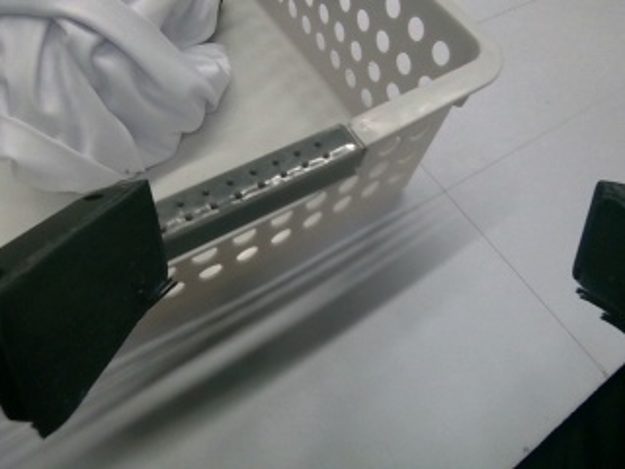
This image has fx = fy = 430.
Input: how far away is the garment located at 90,79 from the camera in this shot
Tell me briefly.
Output: Somewhere near 0.164 m.
Input: distance from camera to the point at 67,96? Answer in a sentence.
Output: It's roughly 0.164 m from the lens.
Input: I want to know how far the point at 344,49 is from the camera. Tell me briefly.
Output: Roughly 0.205 m.
Input: Calculate the distance from the point at 508,215 to the garment located at 90,79. Tell me briefly.
Output: Somewhere around 0.192 m.
